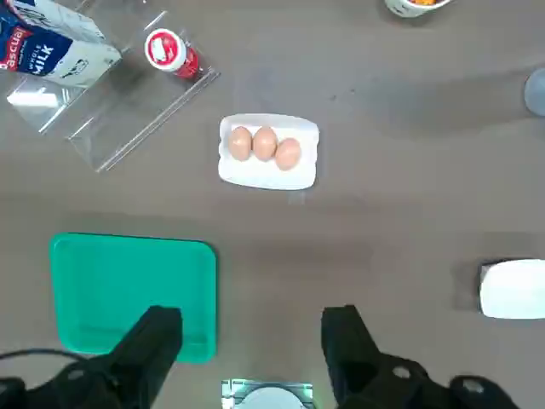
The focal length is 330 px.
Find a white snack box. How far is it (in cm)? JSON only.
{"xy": [513, 289], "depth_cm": 59.7}
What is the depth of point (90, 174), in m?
0.635
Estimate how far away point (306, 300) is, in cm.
66.3
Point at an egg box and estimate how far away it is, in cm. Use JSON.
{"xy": [268, 150], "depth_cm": 57.1}
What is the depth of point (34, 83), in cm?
59.9
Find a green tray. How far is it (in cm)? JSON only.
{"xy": [132, 290], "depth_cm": 67.4}
